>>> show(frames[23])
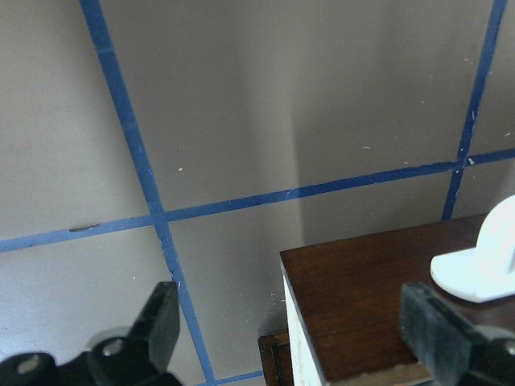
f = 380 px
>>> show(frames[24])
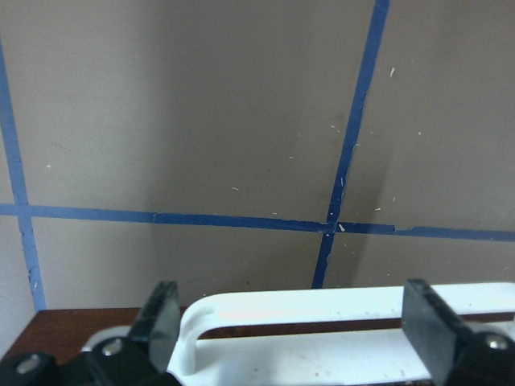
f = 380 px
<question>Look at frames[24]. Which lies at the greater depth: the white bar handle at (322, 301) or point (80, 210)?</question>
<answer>Point (80, 210).</answer>
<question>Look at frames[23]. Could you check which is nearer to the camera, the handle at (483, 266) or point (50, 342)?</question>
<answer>The handle at (483, 266).</answer>
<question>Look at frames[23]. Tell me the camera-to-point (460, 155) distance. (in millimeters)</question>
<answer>Roughly 291 mm.</answer>
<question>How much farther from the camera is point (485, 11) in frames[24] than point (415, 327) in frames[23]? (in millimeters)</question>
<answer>112 mm.</answer>
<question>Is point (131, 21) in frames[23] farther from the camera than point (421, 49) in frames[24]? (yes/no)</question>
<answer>No.</answer>
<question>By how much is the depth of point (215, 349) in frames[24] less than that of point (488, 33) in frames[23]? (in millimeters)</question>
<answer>70 mm.</answer>
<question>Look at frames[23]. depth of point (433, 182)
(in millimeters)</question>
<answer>Roughly 301 mm.</answer>
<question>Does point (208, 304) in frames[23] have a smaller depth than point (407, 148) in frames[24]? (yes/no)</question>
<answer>No.</answer>
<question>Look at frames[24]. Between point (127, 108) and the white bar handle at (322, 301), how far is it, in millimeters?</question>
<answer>Roughly 179 mm.</answer>
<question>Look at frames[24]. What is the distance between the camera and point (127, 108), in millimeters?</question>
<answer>Roughly 253 mm.</answer>
